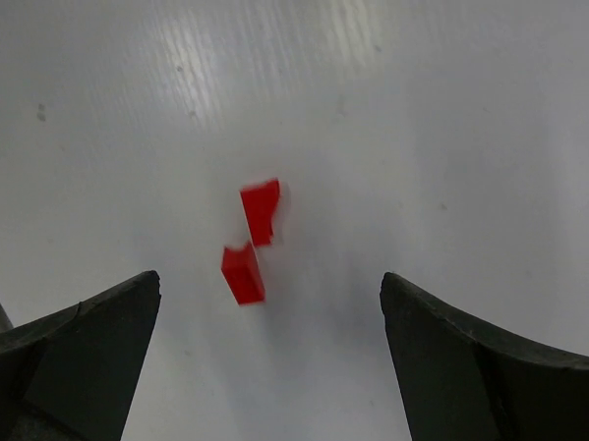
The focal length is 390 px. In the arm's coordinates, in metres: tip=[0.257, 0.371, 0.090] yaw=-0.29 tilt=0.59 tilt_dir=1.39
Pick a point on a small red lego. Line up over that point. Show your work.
Small red lego: pixel (240, 267)
Where the gripper would land: (283, 230)
Offset right in the image ≈ -0.022 m
Offset up in the image ≈ -0.017 m
Image right, in the arm's axes = (cos(yaw), sin(yaw)) = (cos(-0.29), sin(-0.29)) = (0.958, -0.286)
Image up, in the arm's axes = (-sin(yaw), cos(yaw)) = (0.286, 0.958)
Move = offset right × image right + offset up × image up = -0.022 × (0.958, -0.286) + (-0.017) × (0.286, 0.958) = (-0.026, -0.010) m
Target = tip + move = (0.257, 0.371) + (-0.026, -0.010) = (0.231, 0.361) m
Length of the move = √((-0.026)² + (-0.010)²) = 0.028 m
Lined up already (within 0.02 m)? 0.028 ≥ 0.02, so no
